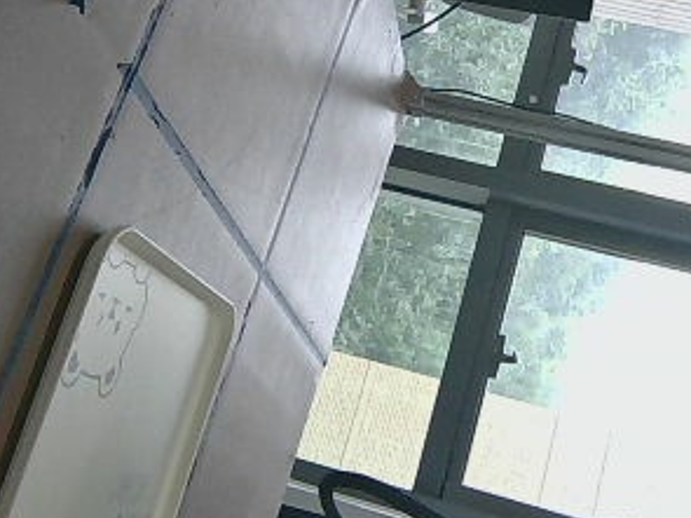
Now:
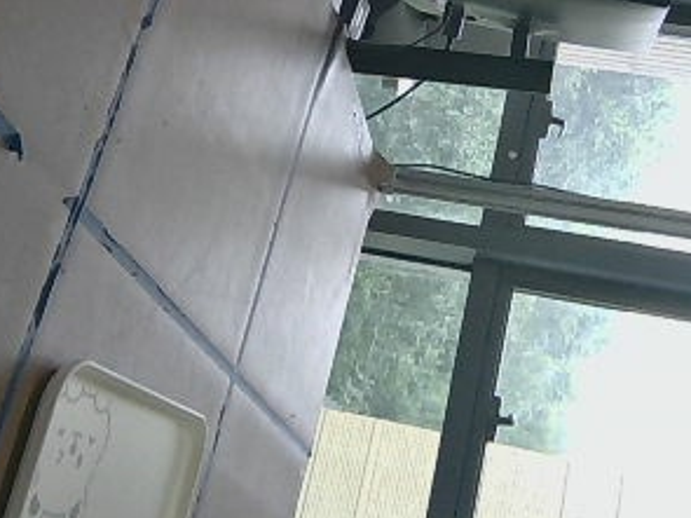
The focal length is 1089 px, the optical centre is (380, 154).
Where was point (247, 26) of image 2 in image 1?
out of view
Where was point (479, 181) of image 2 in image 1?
[506, 109]
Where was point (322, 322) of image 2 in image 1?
[344, 237]
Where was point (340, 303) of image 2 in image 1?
[362, 221]
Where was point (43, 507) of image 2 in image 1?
[81, 366]
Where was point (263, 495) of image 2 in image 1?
[280, 395]
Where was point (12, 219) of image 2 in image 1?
[69, 74]
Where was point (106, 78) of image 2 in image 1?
out of view
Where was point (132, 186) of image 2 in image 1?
[180, 63]
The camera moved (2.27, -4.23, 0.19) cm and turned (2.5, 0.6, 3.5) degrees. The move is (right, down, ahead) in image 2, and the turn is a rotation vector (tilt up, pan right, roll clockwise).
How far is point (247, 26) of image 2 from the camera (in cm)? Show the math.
Same point in image 1: out of view, so can't triangulate
Estimated depth ≈ 92.1 cm
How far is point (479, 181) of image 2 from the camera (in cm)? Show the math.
Same point in image 1: (506, 109)
Lens distortion: small
Without the rotation = (506, 109) rotated by (-2.5, -0.6, -3.5) degrees = (493, 149)
Shift in y = 149 − 181 = -32 px
Pixels from centre = 149 − 154 = -5 px
Depth = (focal length × move down − pixels from centre × move ahead) ÷ shift = (1089 × (-4.23) − (-5) × 0.19) ÷ (-32) = (-4606.47 − (-0.95)) ÷ (-32) = -4605.52 ÷ (-32) = 143.9 cm
